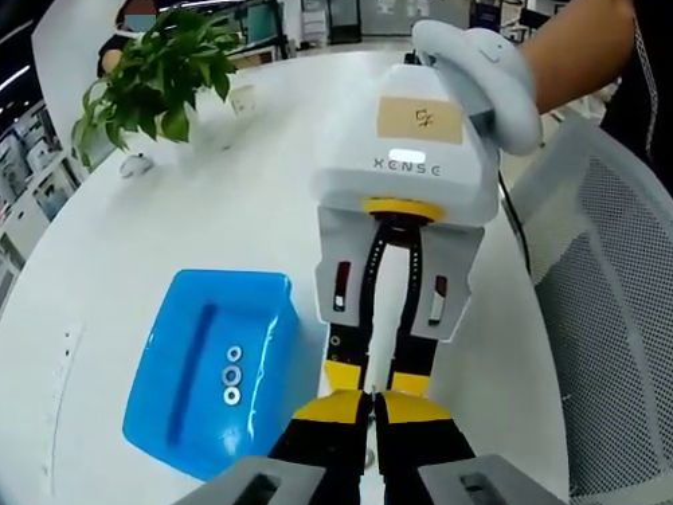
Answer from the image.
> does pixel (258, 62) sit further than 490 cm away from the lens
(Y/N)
N
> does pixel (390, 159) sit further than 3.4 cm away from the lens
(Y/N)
Y
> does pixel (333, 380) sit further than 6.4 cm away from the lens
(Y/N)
Y
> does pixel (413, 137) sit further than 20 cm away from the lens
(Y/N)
N
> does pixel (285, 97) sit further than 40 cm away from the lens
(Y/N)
Y
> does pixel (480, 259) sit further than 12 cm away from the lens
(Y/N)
Y
